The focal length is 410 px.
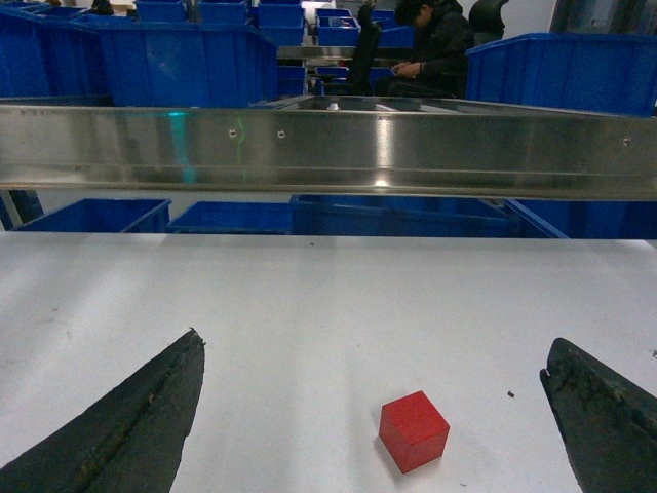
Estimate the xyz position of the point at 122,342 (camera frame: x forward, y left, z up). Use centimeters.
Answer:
(39.4, 20.7, -8.1)

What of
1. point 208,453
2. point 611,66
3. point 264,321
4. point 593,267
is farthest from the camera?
point 611,66

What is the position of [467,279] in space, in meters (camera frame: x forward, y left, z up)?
(0.503, -0.157, -0.027)

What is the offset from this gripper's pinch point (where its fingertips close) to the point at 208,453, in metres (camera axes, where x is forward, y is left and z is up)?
(0.196, 0.103, -0.119)

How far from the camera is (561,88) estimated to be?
90.6 centimetres

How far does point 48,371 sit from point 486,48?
1.14 m

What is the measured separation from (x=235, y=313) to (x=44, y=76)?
74.1cm

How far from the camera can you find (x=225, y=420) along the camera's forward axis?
1.057ft

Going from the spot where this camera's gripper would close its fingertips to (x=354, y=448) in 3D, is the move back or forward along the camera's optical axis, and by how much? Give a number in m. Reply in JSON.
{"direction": "forward", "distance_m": 0.200}

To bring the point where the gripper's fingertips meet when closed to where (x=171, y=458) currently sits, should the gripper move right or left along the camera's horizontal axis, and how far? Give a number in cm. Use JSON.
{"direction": "left", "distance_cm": 4.4}

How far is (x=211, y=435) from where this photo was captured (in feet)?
1.02

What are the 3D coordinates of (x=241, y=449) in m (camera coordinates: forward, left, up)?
(0.301, 0.071, -0.140)

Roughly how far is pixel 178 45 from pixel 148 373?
3.173 feet

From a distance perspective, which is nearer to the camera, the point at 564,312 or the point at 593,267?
the point at 564,312

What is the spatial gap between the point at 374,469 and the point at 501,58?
102.6 centimetres

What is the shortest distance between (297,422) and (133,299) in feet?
0.81

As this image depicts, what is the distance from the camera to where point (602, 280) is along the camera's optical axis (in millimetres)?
514

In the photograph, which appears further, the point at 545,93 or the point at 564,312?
the point at 545,93

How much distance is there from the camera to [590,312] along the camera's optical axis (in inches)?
17.93

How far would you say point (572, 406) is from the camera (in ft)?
0.29

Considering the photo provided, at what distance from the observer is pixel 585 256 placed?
56.6cm

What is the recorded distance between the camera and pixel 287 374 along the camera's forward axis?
36.4 cm

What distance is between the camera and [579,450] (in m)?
0.09

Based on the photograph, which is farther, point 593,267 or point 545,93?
point 545,93

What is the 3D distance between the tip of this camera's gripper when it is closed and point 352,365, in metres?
0.28

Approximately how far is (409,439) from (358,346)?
13.2 cm

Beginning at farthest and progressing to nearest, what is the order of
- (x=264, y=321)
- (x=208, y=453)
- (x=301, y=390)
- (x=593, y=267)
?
(x=593, y=267) > (x=264, y=321) > (x=301, y=390) > (x=208, y=453)
